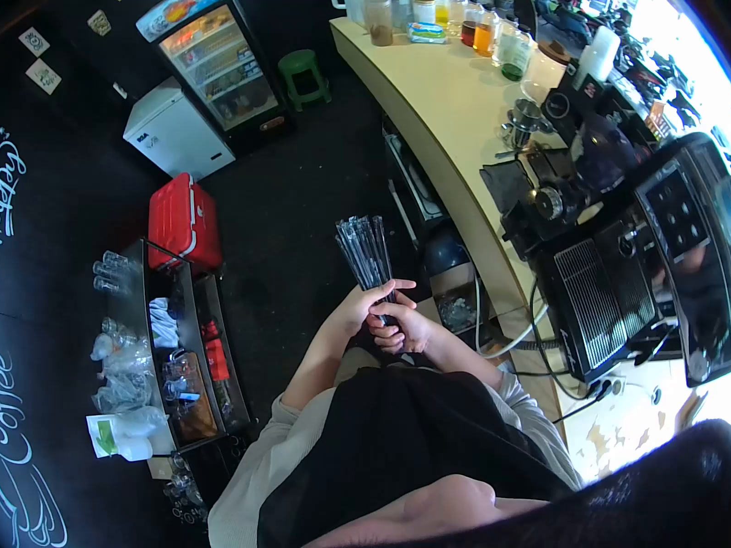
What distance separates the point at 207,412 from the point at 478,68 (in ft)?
6.228

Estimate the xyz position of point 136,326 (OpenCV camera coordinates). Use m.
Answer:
(-0.977, 0.218, 0.893)

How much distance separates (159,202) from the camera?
1.473 metres

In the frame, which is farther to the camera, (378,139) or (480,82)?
(378,139)

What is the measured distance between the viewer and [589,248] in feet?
1.523

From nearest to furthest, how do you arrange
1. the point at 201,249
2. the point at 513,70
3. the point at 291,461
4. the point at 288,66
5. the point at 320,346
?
the point at 291,461 < the point at 320,346 < the point at 513,70 < the point at 201,249 < the point at 288,66

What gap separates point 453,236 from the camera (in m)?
1.192

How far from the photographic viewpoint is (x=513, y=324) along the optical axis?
656 mm

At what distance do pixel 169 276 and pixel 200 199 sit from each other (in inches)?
22.93

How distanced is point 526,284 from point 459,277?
625 mm

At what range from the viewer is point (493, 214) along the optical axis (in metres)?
0.608

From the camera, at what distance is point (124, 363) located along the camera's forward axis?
0.768 meters

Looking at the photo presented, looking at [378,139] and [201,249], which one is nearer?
[201,249]

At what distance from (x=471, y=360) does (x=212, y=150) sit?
7.137 ft

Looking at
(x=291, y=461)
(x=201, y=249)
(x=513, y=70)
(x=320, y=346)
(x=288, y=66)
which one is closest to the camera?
(x=291, y=461)

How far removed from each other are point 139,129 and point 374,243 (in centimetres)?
192.5

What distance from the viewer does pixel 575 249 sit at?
0.469m

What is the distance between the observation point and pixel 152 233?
1.402 meters

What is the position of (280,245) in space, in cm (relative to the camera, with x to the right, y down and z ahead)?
(-53.2, -17.9, 169.9)

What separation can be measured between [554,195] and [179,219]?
5.801ft

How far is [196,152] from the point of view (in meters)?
1.669

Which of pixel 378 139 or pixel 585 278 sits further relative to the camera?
pixel 378 139

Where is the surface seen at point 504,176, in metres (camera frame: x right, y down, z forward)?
(0.348, -0.242, 0.605)
